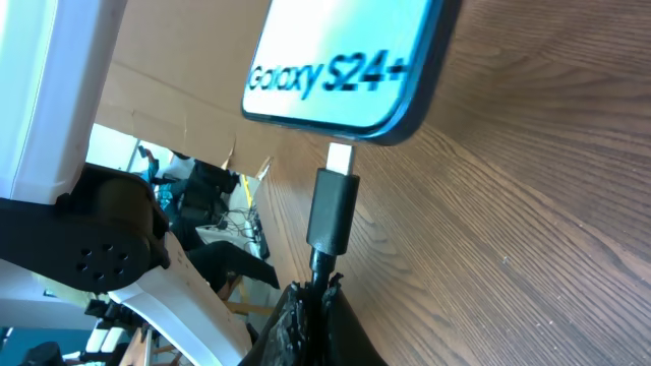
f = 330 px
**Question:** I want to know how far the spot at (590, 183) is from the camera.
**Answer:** 28.7 cm

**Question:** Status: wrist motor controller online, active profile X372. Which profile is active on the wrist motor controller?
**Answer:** The active profile is X372.

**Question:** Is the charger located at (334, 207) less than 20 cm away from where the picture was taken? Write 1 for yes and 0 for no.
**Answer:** 1

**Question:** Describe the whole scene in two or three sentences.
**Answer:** A dark gripper holds a black cable with its metal plug pointing toward the edge of a phone marked Galaxy S24+. Below them is a brown wood-grain surface. White and black robot parts fill the left side, with a cluttered room behind them.

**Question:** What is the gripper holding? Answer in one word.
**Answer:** Cable

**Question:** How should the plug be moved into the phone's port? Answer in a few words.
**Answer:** Align it straight and push gently.

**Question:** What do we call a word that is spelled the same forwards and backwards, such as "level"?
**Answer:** It is called a palindrome.

